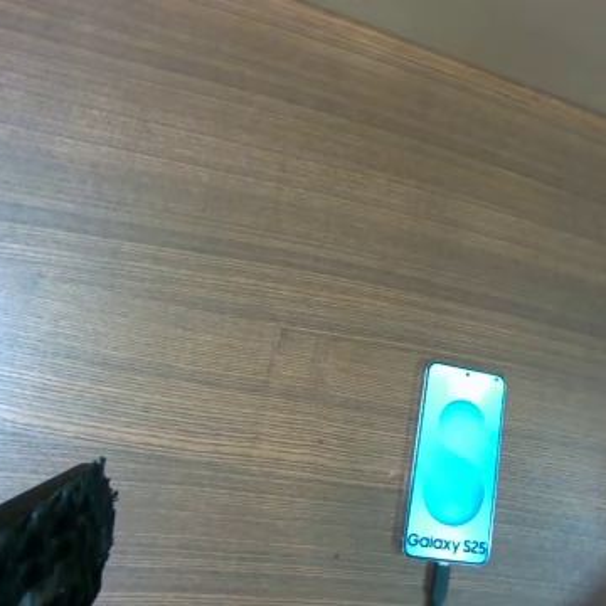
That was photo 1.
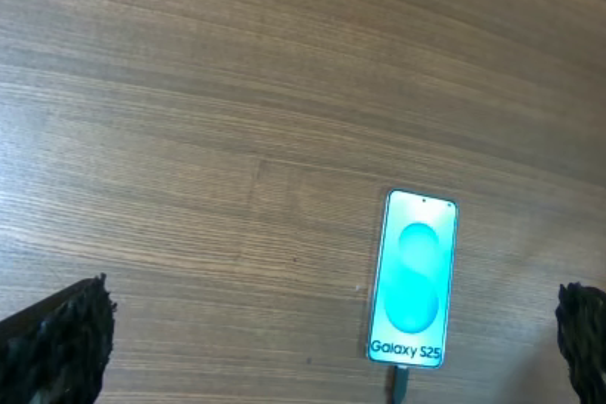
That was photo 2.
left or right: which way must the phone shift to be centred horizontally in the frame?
left
